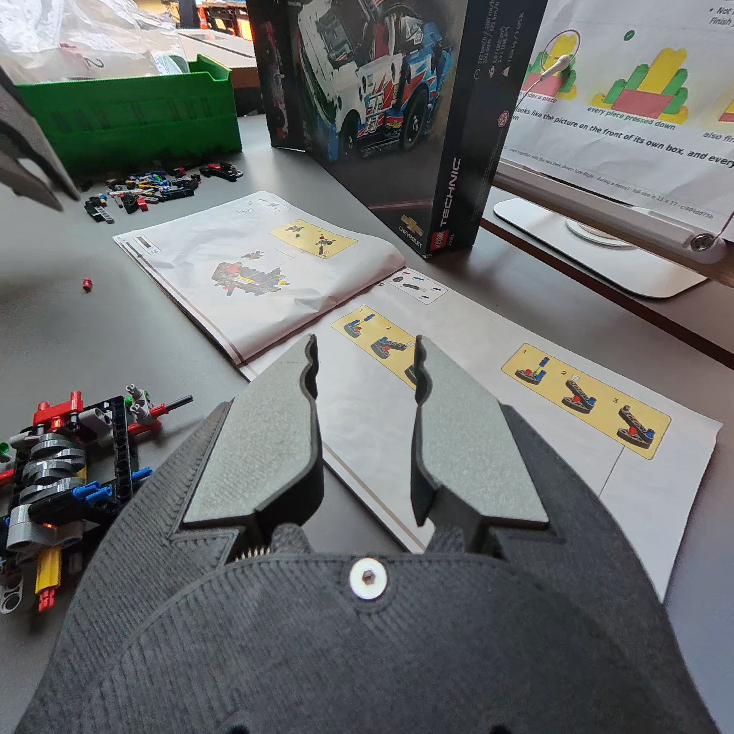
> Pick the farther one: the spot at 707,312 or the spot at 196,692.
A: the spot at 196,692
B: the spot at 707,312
B
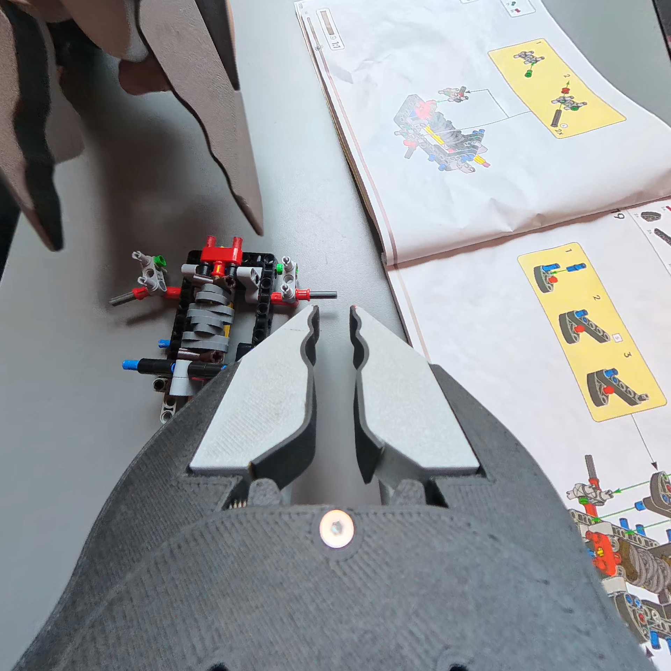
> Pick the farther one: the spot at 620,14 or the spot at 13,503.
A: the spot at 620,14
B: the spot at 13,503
A
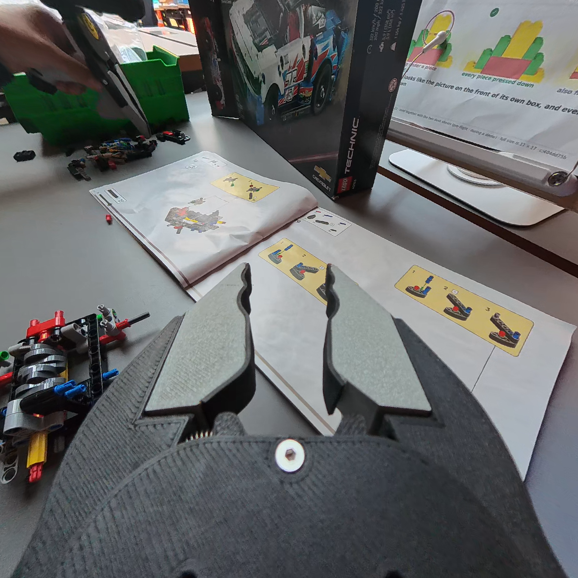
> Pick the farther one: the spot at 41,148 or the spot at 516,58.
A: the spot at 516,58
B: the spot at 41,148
B
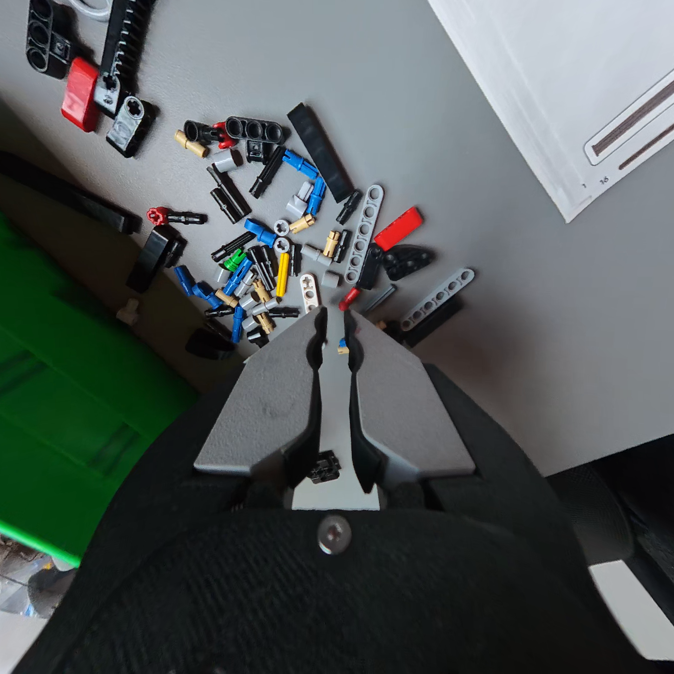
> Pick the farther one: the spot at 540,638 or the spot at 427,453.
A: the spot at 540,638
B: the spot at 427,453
B
